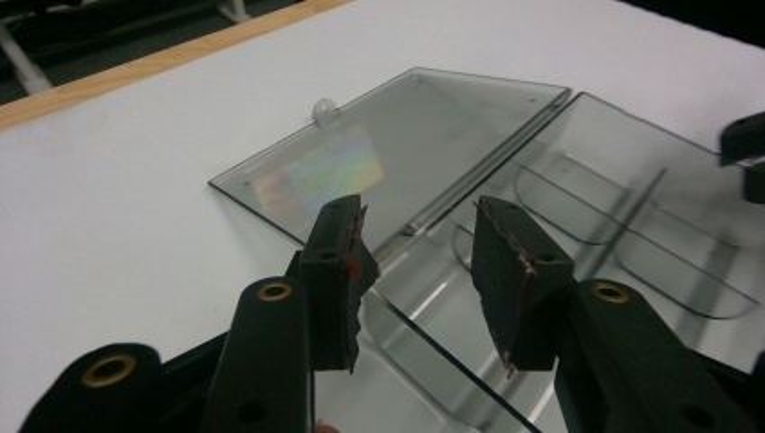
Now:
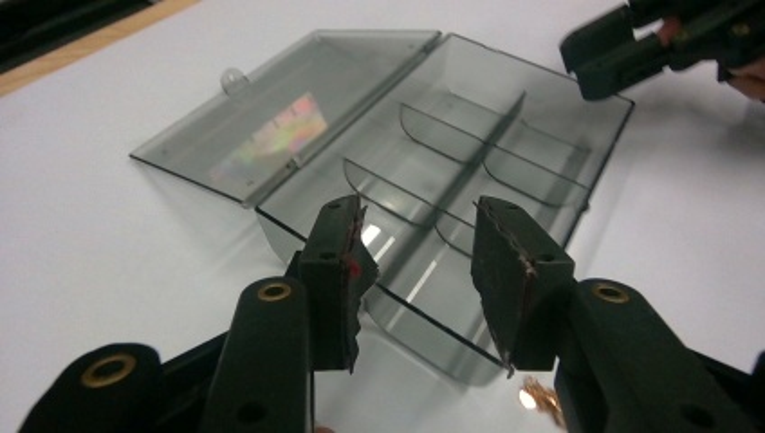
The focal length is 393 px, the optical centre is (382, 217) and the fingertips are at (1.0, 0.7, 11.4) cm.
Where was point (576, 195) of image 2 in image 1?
[731, 305]
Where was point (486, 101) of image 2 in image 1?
[606, 171]
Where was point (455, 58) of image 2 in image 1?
[580, 119]
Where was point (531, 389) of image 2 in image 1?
out of view
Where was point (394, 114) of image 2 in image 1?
[510, 176]
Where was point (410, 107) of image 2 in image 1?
[526, 168]
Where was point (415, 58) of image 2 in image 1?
[540, 116]
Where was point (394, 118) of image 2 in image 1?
[509, 180]
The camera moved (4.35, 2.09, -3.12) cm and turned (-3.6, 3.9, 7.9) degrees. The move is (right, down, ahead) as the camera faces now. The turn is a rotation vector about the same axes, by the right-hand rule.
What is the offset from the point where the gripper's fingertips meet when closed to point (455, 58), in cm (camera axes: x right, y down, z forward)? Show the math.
In image 1: (580, 119)
Lens distortion: small
Corrected for the turn = (580, 119) rotated by (3.6, -3.9, -7.9) degrees = (534, 71)
Shift in x = 534 - 455 = 79 px
Pixels from centre = 534 - 382 = 152 px
Depth = (focal length * move right - pixels from centre * move ahead) / shift = (393 * 4.35 - 152 * (-3.12)) / 79 = (1709.55 - (-474.24)) / 79 = 2183.79 / 79 = 27.6 cm
Right of the camera = (x - centre x) * depth / focal length = (455 - 382) * 27.6 / 393 = 5.1 cm
Down from the camera = (y - centre y) * depth / focal length = (58 - 217) * 27.6 / 393 = -11.2 cm
Offset = (right, down, depth) - fingertips = (5.1, -11.2, 27.6) - (1.0, 0.7, 11.4) = (4.1, -11.9, 16.2) cm
Is that point where the fingertips would close? no
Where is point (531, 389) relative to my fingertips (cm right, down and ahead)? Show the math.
In image 1: out of view, so can't triangulate
Depth by eye ~ 17.4 cm
Right of the camera = (x - centre x) * depth / focal length = (531 - 382) * 17.4 / 393 = 6.6 cm
Down from the camera = (y - centre y) * depth / focal length = (389 - 217) * 17.4 / 393 = 7.6 cm
Offset = (right, down, depth) - fingertips = (6.6, 7.6, 17.4) - (1.0, 0.7, 11.4) = (5.6, 6.9, 6.0) cm
Is that point where the fingertips would close? no
